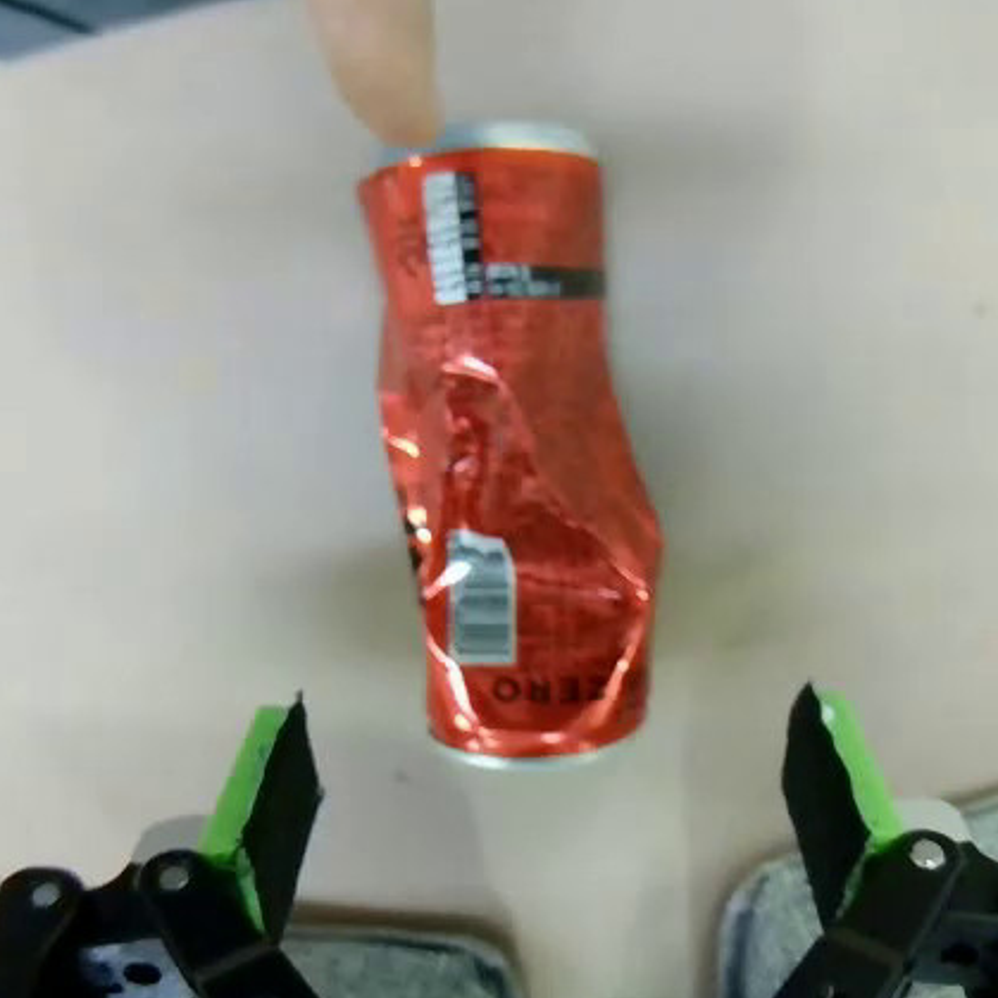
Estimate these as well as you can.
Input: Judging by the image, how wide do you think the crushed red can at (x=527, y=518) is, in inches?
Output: 2
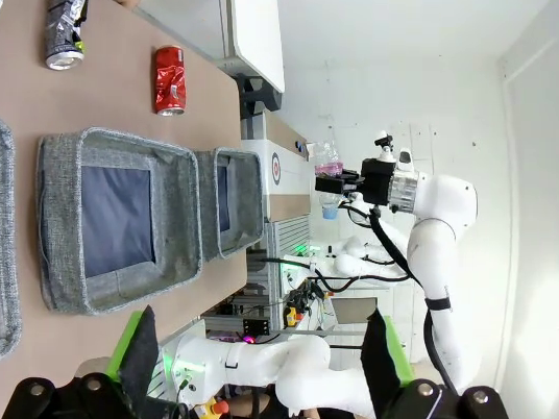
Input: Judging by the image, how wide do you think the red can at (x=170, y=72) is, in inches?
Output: 2
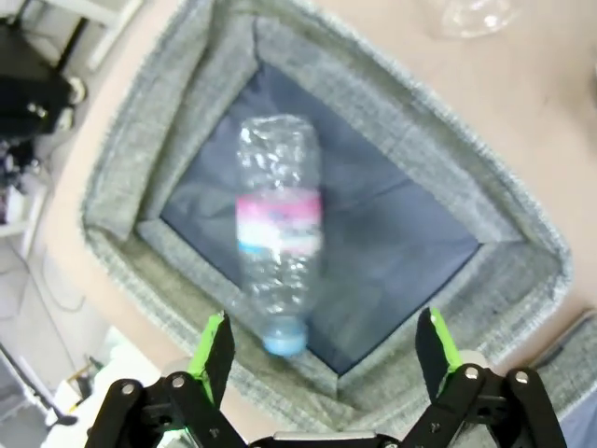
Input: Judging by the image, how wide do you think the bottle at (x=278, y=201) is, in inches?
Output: 2
